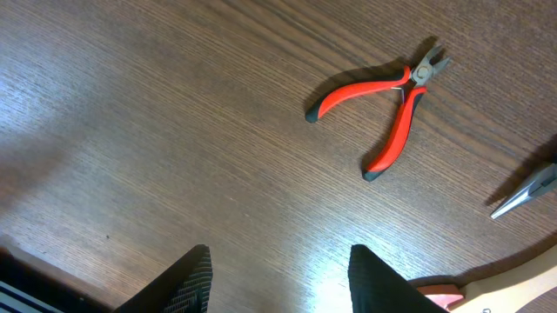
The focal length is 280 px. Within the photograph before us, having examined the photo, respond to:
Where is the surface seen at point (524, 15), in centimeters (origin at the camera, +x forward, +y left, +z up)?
(20.0, -17.7, 10.0)

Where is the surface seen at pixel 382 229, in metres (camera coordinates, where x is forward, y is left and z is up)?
(0.248, -0.094, -0.066)

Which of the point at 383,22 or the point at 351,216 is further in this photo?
the point at 351,216

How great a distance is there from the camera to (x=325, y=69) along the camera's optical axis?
22.2 cm

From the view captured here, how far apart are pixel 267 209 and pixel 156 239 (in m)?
0.116

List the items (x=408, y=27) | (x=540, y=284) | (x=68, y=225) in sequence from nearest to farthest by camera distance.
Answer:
(x=408, y=27) < (x=540, y=284) < (x=68, y=225)

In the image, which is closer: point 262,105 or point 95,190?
point 262,105

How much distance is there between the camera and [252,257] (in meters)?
0.268

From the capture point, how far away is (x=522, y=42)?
203mm

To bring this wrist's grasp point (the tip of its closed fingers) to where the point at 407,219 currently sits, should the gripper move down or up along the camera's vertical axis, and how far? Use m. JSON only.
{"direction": "down", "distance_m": 0.021}

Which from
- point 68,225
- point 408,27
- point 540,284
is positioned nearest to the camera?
point 408,27

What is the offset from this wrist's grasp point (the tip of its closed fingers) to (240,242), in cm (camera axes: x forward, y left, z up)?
(17.1, 3.3, -4.7)

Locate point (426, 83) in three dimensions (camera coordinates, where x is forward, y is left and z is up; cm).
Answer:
(21.4, -11.5, 5.5)

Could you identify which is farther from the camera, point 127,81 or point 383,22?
point 127,81

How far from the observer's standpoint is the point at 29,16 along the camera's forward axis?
0.781 feet

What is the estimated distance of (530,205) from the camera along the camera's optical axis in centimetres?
22.9

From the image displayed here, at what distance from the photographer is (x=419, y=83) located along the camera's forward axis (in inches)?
8.21

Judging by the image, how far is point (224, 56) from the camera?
0.228 m

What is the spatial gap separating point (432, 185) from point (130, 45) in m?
0.279

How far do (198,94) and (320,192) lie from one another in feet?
0.439

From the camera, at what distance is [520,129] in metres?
0.217

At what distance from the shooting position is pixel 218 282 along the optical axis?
0.915ft

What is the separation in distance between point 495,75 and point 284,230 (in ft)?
0.687

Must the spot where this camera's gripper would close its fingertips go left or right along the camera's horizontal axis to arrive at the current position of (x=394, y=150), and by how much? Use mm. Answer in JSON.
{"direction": "right", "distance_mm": 93}

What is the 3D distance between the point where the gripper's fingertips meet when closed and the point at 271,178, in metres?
0.154

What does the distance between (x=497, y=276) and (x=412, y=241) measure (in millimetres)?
79

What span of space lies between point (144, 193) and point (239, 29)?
0.170 metres
